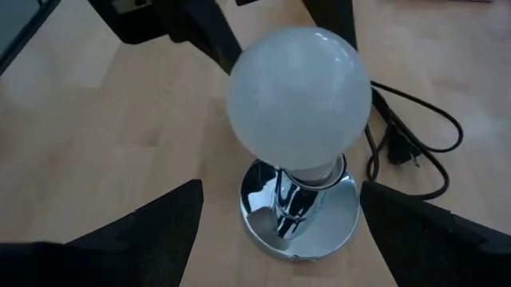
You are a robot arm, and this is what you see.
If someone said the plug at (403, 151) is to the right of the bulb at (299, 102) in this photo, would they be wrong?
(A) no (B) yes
(A) no

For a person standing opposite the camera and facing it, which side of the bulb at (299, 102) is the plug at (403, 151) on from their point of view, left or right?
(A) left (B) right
(A) left

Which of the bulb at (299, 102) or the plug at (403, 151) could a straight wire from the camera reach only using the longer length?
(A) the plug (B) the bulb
(A) the plug

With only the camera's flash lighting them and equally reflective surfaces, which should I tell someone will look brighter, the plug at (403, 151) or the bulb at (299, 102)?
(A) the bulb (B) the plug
(A) the bulb

